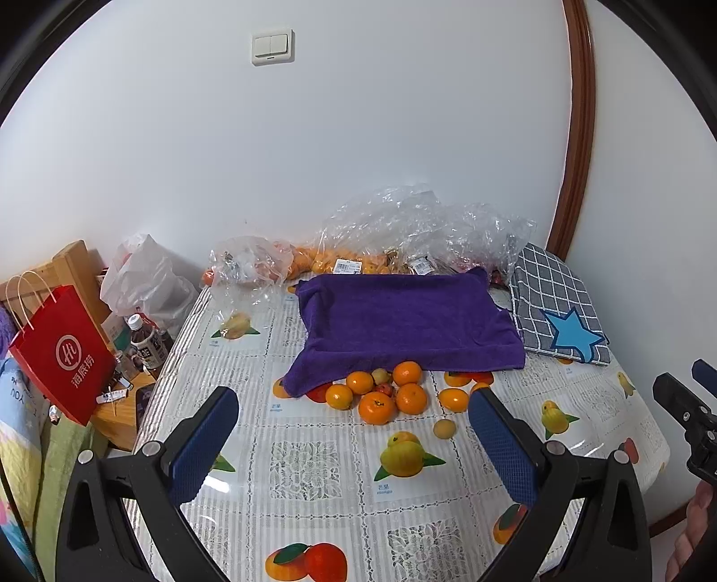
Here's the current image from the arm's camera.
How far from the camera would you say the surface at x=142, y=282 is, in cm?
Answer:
About 47.6 cm
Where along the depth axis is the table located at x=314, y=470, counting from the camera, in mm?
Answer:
About 271 mm
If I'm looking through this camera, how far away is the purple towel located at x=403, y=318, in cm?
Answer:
About 48.5 cm
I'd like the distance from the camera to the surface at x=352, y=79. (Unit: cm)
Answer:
About 43.1 cm
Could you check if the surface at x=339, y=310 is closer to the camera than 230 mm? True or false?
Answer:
False
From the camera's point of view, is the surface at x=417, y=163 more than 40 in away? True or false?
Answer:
False
